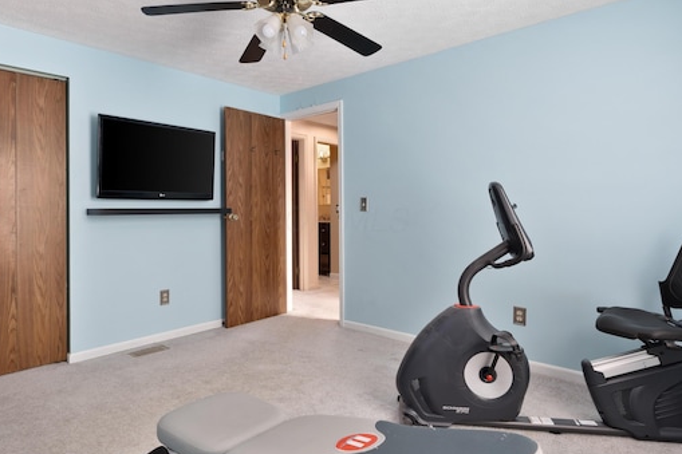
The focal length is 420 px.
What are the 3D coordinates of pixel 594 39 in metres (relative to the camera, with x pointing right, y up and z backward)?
(1.60, 1.19, -2.72)

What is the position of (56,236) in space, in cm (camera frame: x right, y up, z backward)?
(-210, -7, -302)

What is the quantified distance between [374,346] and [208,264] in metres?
1.73

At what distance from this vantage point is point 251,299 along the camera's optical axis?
422 cm

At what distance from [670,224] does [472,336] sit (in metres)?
1.41

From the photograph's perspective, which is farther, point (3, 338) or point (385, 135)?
point (385, 135)

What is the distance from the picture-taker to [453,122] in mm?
3365

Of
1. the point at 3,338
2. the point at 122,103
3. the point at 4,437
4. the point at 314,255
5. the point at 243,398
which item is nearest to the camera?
the point at 243,398

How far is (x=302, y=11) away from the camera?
2049mm

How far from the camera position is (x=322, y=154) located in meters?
7.74

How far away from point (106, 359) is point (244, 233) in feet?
5.30

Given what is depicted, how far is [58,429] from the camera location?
6.89ft

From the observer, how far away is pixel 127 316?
3392 millimetres

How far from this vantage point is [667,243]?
2.51 meters

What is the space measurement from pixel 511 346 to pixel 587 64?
190 cm

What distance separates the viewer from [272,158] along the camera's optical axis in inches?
175

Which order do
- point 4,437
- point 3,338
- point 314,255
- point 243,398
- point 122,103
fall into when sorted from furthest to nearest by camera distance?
point 314,255, point 122,103, point 3,338, point 4,437, point 243,398

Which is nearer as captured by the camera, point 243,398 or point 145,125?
point 243,398

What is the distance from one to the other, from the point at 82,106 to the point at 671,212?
4.01 metres

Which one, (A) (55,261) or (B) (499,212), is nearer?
(B) (499,212)

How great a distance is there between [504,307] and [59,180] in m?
3.41

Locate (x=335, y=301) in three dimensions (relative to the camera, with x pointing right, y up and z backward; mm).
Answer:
(-74, -925, -5216)

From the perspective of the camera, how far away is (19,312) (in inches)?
112
